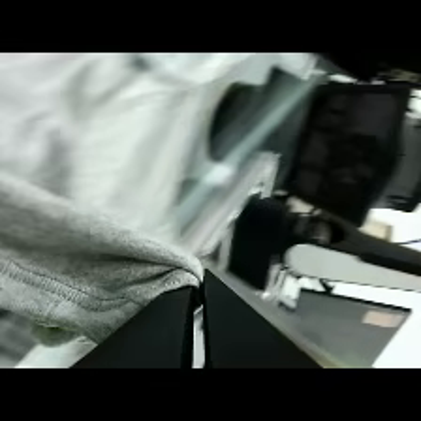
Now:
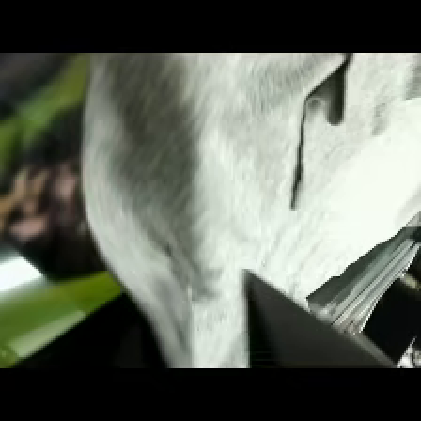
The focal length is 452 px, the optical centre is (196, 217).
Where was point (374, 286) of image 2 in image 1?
[208, 212]
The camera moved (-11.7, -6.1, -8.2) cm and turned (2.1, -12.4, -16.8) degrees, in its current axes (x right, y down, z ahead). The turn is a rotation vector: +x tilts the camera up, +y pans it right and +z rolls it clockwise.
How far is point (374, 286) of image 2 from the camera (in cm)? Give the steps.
In image 1: (208, 212)
Lens distortion: small
With the camera's turn undone = (208, 212) rotated by (-2.1, 12.4, 16.8) degrees = (305, 247)
Disparity in x = 305 - 374 = -69 px
Pixels from centre = 305 - 196 = 109 px
Depth = (focal length * move right - pixels from centre * move ahead) / disparity = (452 * (-11.7) - 109 * (-8.2)) / (-69) = (-5288.4 - (-893.8)) / (-69) = -4394.6 / (-69) = 63.7 cm
